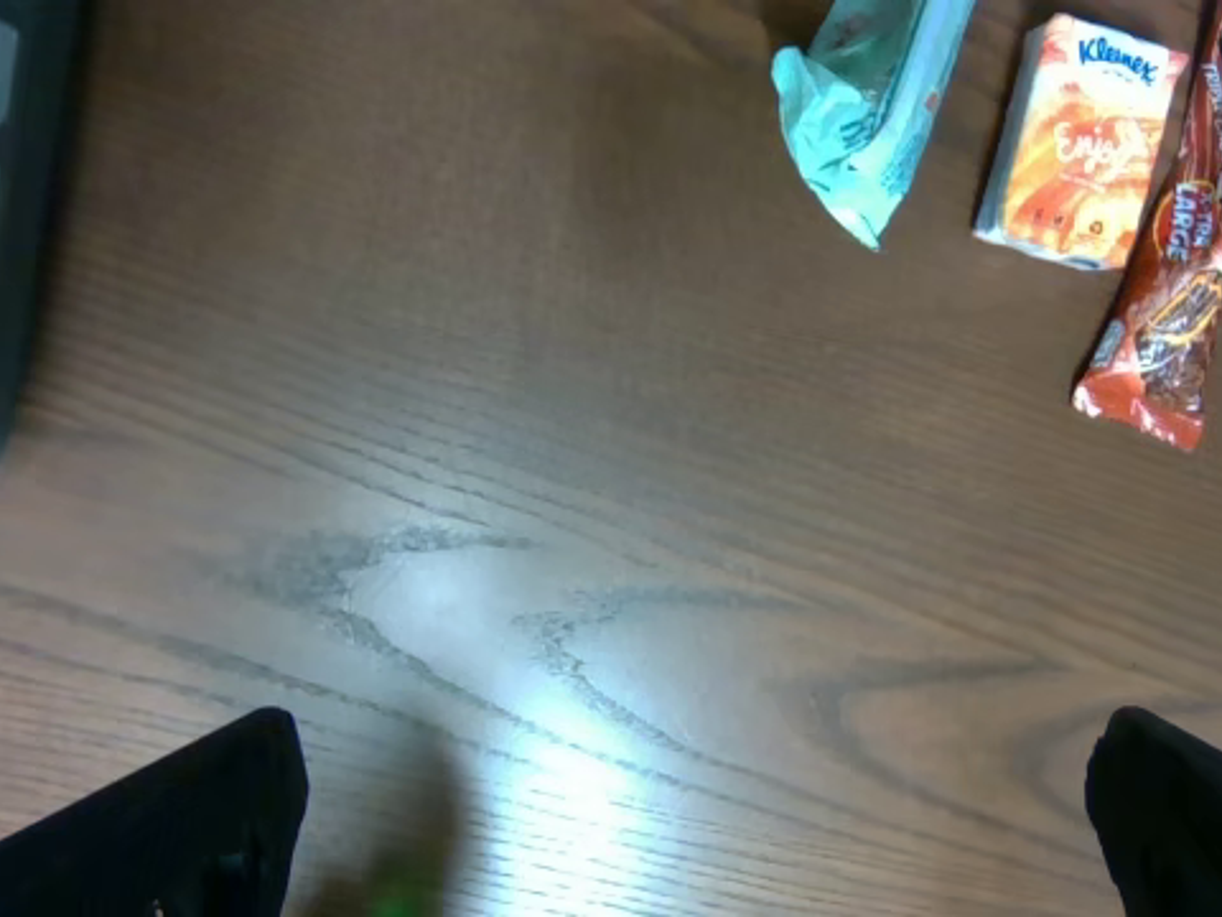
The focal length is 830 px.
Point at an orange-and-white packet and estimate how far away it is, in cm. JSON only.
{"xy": [1062, 205], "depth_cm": 28.2}
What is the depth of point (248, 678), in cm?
30.6
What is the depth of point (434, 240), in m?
0.287
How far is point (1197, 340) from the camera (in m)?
0.308
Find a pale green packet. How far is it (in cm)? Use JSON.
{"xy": [859, 87], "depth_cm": 26.5}
